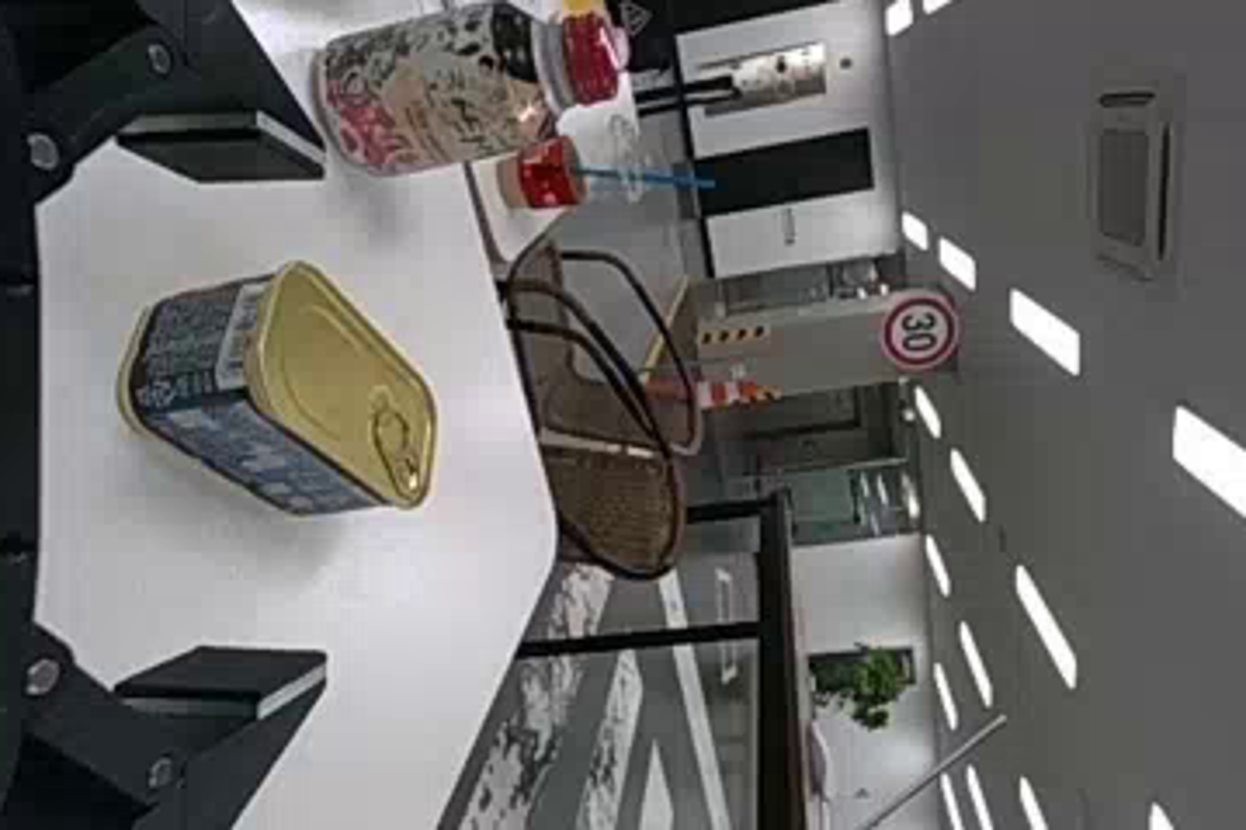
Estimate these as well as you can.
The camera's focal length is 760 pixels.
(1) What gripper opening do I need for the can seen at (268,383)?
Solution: 71 mm
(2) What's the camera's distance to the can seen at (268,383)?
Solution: 215 mm
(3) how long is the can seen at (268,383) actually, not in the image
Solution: 108 mm
